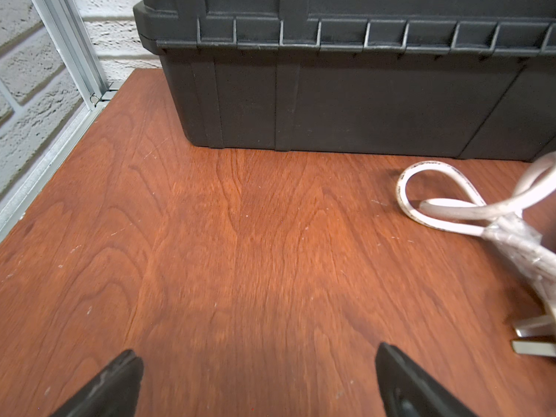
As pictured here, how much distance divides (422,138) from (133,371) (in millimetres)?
271

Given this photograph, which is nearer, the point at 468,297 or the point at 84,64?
the point at 468,297

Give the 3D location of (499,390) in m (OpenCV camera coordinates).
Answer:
(0.122, 0.094, 0.144)

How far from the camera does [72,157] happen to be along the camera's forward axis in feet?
0.824

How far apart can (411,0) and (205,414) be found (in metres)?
0.260

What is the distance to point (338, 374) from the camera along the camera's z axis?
14.3 centimetres

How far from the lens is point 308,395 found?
0.136 meters

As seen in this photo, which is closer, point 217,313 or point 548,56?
point 217,313

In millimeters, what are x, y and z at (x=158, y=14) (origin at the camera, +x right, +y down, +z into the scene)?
(-81, -122, 164)

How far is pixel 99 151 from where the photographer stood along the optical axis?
0.257 m

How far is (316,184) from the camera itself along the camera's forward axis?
0.234m

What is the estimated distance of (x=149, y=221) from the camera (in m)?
0.203

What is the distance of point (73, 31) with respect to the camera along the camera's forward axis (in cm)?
33.1

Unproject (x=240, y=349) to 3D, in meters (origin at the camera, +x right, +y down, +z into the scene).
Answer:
(-0.023, 0.080, 0.148)

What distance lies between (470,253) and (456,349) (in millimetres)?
73

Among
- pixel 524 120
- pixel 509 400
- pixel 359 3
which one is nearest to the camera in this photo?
pixel 509 400

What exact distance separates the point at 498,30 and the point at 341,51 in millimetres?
99

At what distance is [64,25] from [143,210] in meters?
0.311

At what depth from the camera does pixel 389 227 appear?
8.21 inches

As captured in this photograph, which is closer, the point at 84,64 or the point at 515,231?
the point at 515,231

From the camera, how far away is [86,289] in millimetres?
166

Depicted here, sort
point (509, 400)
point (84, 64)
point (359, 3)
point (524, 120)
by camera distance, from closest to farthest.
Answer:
point (509, 400) < point (359, 3) < point (524, 120) < point (84, 64)

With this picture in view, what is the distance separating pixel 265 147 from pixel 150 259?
0.481 ft
